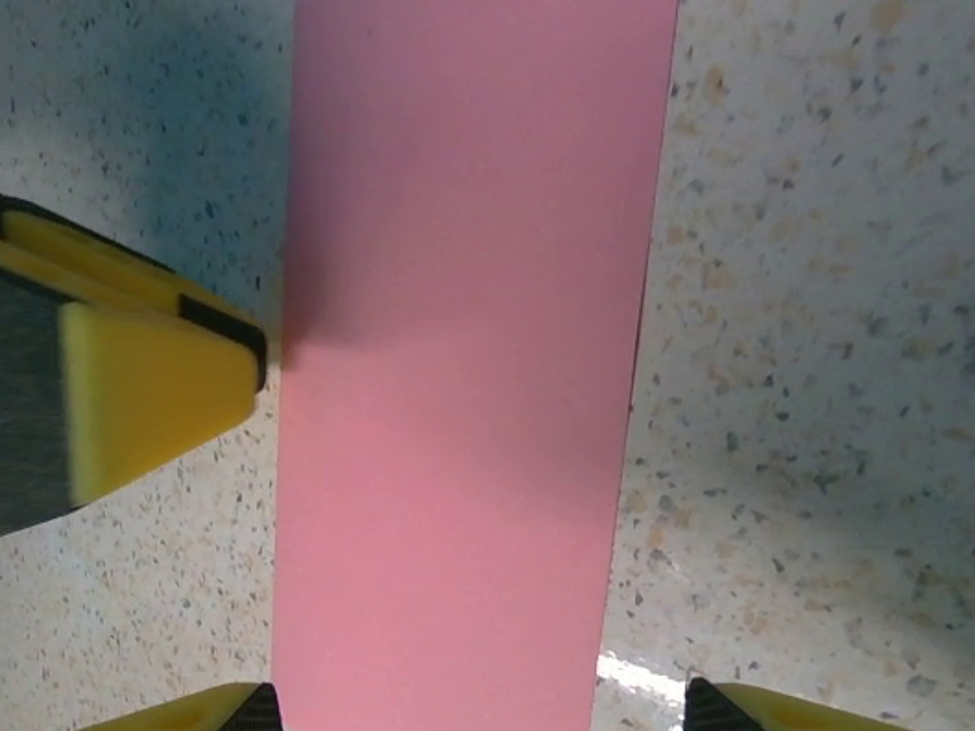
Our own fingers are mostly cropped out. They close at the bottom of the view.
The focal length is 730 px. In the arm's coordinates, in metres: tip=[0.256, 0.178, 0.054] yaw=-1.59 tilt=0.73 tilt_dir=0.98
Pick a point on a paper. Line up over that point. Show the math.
Paper: at (462, 425)
Where the gripper would land: (643, 620)
Error right in the image ≈ -0.041 m
Error up in the image ≈ 0.034 m
Image right, in the arm's axes = (cos(yaw), sin(yaw)) = (cos(-1.59), sin(-1.59)) = (-0.019, -1.000)
Image up, in the arm's axes = (-sin(yaw), cos(yaw)) = (1.000, -0.019)
Move = error right × image right + error up × image up = -0.041 × (-0.019, -1.000) + 0.034 × (1.000, -0.019) = (0.035, 0.040) m
Target = tip + move = (0.256, 0.178) + (0.035, 0.040) = (0.291, 0.218) m
Length of the move = √(0.035² + 0.040²) = 0.053 m
Already lined up (within 0.02 m)? 0.053 ≥ 0.02, so no
